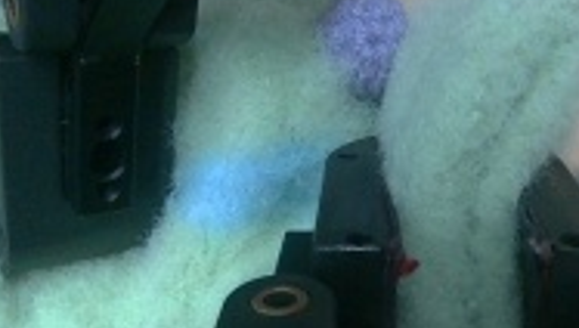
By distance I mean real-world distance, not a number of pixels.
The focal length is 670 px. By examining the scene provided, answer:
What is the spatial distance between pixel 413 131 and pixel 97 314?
6.7cm

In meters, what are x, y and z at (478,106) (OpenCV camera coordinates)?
(0.024, -0.007, 0.084)

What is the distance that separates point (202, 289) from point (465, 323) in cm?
5.8

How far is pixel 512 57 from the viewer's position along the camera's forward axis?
0.275 feet

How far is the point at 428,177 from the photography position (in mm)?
84

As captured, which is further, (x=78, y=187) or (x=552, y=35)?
(x=78, y=187)

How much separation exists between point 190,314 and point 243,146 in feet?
0.106

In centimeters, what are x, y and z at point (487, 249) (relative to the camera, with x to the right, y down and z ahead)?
(2.5, 1.1, 8.2)

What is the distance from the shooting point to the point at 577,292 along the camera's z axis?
7.2 cm

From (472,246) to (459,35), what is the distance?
28 mm

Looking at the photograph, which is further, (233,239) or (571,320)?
(233,239)

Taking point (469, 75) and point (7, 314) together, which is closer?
point (469, 75)

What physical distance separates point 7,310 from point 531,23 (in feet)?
0.339

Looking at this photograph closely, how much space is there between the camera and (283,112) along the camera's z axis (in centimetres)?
11.9

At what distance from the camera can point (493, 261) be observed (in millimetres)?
82

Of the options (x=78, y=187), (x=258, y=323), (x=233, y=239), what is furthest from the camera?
(x=233, y=239)

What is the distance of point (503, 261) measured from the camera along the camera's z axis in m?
0.082

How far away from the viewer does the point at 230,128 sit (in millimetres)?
120

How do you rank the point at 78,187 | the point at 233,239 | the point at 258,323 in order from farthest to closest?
the point at 233,239 → the point at 78,187 → the point at 258,323

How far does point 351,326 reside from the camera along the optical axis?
0.078 metres

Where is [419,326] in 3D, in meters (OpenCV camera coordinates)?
(0.017, 0.020, 0.083)

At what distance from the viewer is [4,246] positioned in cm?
11.8
